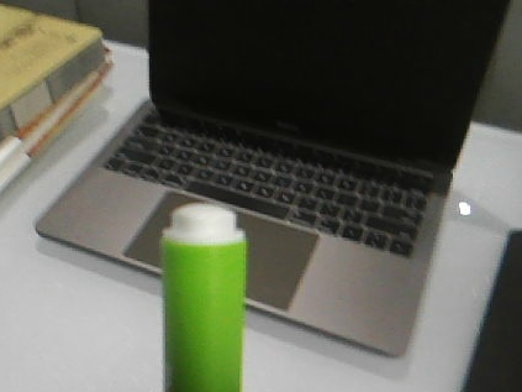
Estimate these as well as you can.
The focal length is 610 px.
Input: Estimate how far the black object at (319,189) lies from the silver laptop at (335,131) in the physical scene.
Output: 7 cm
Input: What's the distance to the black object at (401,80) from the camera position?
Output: 51 cm
